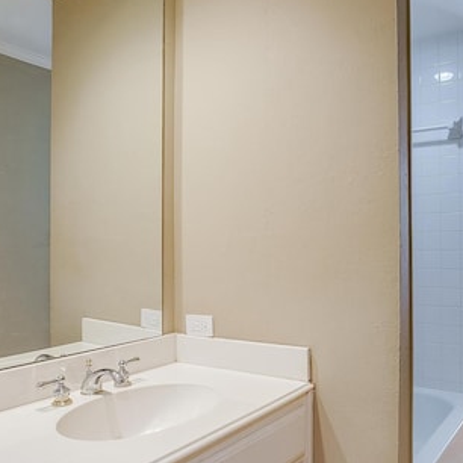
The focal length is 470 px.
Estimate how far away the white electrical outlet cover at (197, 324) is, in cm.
166.3
